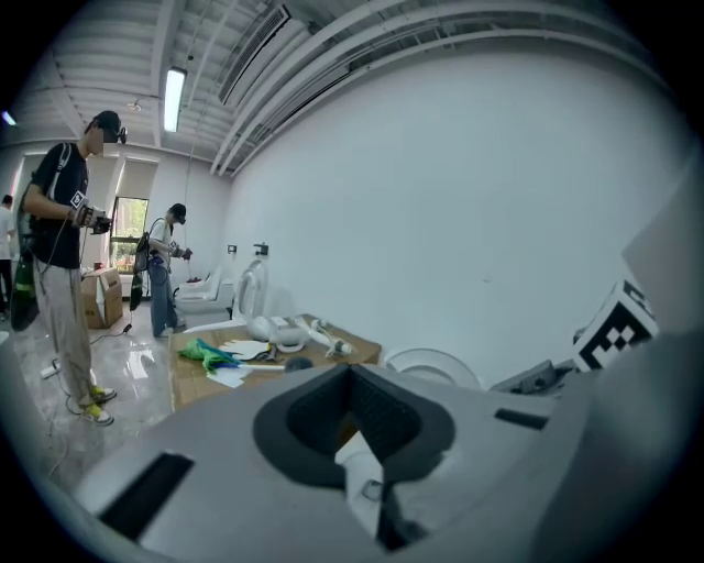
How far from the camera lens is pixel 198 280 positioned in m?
2.256

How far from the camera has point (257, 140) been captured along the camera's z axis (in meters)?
1.707

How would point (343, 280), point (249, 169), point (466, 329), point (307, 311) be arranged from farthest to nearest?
point (249, 169) → point (307, 311) → point (343, 280) → point (466, 329)

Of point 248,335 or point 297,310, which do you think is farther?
point 297,310

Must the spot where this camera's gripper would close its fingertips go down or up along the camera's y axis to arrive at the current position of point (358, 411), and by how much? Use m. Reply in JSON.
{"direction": "down", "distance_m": 0.028}

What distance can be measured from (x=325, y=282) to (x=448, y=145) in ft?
3.204

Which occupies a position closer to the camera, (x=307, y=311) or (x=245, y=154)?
(x=307, y=311)

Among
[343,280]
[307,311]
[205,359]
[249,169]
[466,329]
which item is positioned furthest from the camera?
[249,169]

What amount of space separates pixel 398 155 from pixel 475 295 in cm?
76.1

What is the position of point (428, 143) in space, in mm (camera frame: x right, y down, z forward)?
(377, -676, 626)

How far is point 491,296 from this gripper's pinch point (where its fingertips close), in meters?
0.651

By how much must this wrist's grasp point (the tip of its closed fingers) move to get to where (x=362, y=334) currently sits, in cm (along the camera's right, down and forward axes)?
(5.3, 22.1, 73.5)

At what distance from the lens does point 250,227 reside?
1.789 m

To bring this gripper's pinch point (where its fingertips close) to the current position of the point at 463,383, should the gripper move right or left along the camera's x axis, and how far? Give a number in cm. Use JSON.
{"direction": "right", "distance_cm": 30.6}

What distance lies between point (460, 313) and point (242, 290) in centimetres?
148.5

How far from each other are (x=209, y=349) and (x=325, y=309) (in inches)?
25.68

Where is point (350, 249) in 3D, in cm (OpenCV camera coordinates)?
(-0.3, -18.3, 89.8)

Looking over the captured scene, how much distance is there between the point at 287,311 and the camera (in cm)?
125.5

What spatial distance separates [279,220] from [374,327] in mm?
1209

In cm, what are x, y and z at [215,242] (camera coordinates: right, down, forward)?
(-244.3, -72.3, 247.3)

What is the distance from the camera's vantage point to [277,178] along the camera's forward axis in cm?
144.0

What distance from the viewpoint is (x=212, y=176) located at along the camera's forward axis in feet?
7.341

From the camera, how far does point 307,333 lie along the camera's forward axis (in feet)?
2.284

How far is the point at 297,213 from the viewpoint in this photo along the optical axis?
1203 millimetres

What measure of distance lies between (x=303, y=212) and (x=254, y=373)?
1075mm

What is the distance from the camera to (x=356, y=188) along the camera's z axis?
0.875 metres
